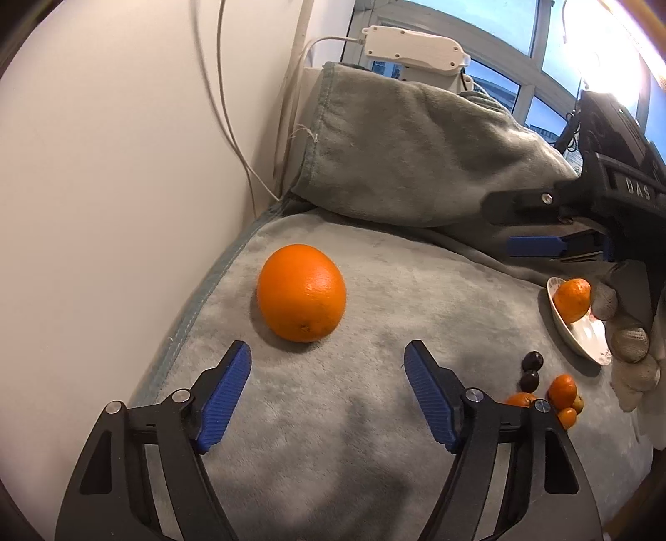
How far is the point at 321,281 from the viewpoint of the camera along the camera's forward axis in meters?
0.16

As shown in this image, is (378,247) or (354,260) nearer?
(354,260)

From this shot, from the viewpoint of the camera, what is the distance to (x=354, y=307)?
22.0 cm

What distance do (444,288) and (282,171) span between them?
0.837ft

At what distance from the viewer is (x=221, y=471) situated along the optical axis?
102 millimetres

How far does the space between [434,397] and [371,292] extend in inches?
6.33

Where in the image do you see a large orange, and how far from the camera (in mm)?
(301, 294), 157 mm

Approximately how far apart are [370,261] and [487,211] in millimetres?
161

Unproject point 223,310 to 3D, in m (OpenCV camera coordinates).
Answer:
(-0.081, 0.027, 0.187)

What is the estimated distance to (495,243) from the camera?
1.037 ft

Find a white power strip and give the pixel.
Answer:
(412, 48)

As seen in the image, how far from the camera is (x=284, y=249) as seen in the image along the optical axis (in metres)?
0.18

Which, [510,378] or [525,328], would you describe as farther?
[525,328]

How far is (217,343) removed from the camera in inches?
6.50

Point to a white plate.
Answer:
(587,339)

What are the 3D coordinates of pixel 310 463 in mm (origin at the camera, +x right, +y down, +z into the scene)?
(-10, 108, 118)

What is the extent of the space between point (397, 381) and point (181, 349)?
0.16m

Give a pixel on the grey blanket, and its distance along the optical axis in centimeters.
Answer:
[374, 416], 14.8 centimeters

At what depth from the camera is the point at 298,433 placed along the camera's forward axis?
0.13m

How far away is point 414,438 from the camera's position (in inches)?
5.44

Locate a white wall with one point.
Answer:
[103, 187]

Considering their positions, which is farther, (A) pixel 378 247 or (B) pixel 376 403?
(A) pixel 378 247
